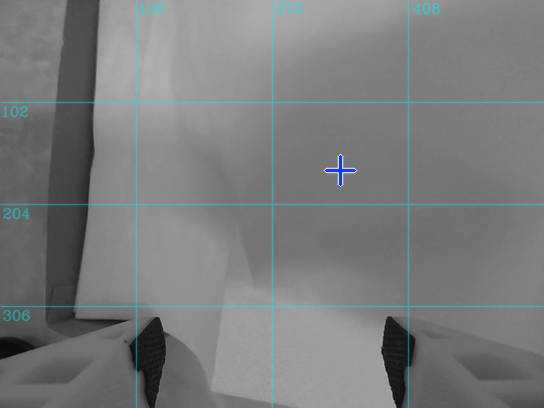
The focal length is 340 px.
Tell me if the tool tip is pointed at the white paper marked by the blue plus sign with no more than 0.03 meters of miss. No
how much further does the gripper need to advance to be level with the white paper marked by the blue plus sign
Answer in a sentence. The approach-axis offset between the TCP and the white paper marked by the blue plus sign is 0.117 meters.
